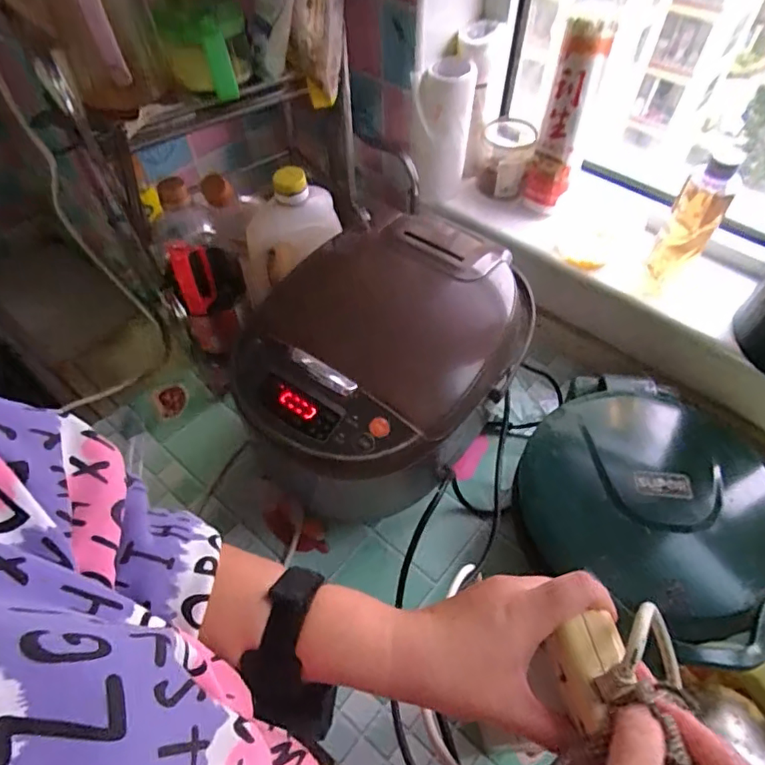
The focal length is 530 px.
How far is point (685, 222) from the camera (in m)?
0.625
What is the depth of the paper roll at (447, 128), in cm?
79.0
